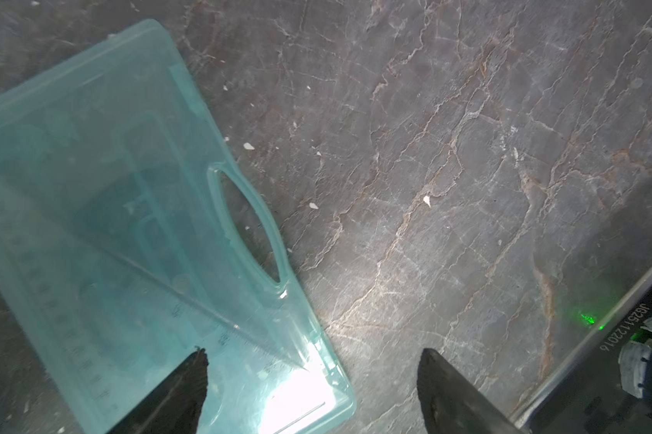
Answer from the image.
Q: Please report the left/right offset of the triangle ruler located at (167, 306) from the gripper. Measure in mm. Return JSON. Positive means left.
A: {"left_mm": 95}
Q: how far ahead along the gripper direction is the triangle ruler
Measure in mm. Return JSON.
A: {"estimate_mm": 66}
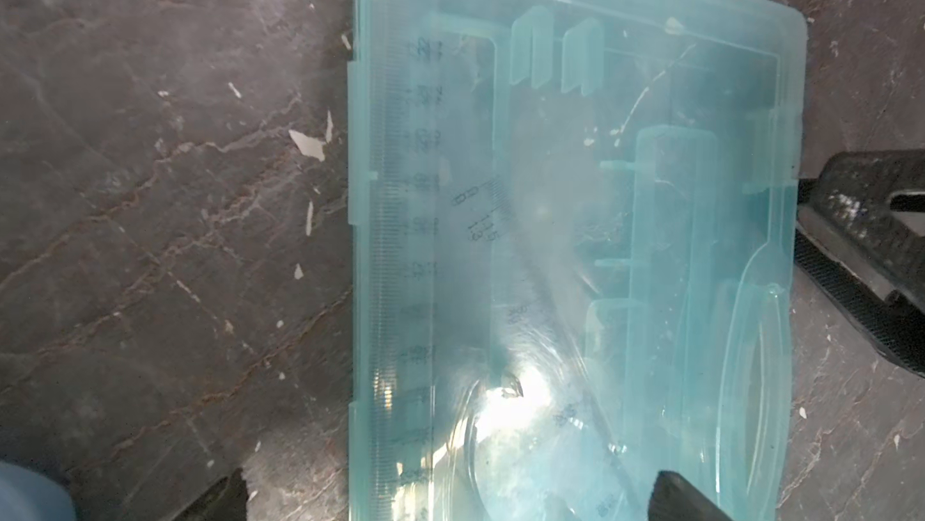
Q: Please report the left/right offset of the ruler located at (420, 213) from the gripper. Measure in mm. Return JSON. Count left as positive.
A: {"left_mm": 8}
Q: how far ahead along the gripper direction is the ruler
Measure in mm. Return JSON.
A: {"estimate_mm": 47}
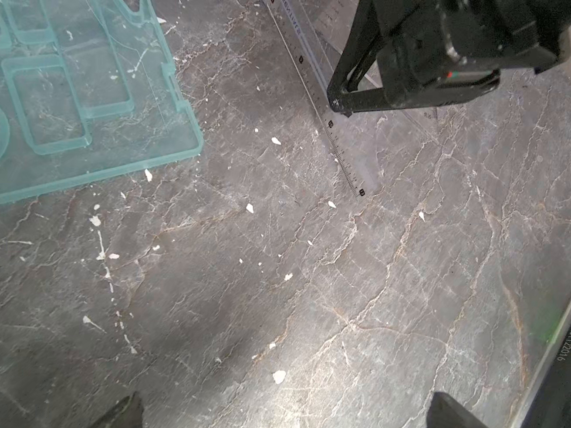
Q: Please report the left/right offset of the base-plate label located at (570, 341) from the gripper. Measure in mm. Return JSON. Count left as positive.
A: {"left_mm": -245}
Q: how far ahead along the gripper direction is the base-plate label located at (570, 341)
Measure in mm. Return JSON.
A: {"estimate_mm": 128}
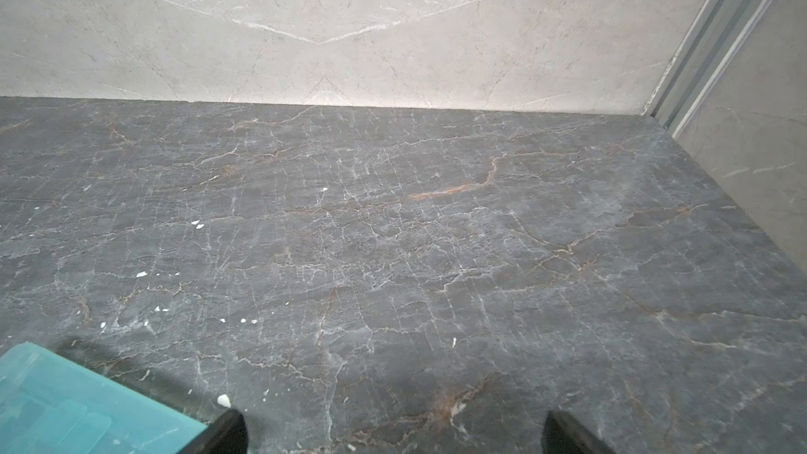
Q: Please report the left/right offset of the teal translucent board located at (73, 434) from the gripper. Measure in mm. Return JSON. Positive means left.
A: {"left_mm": 168}
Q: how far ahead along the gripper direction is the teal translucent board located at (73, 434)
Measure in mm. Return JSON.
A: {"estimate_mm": 36}
